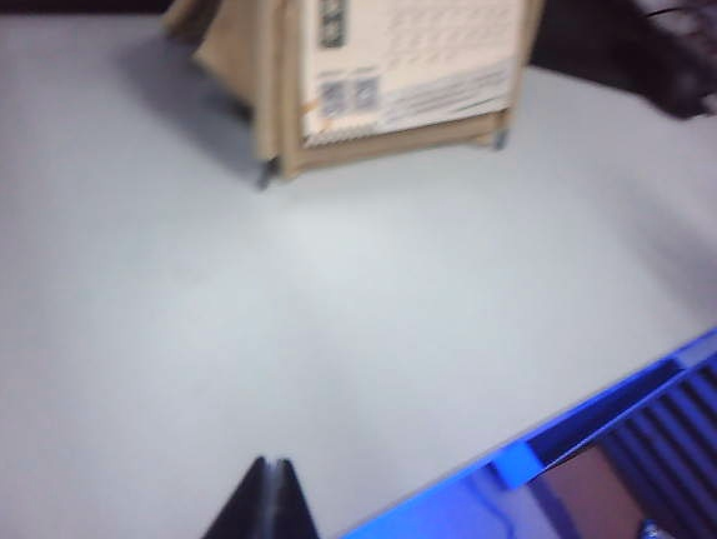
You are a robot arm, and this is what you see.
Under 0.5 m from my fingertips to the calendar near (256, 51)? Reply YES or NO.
YES

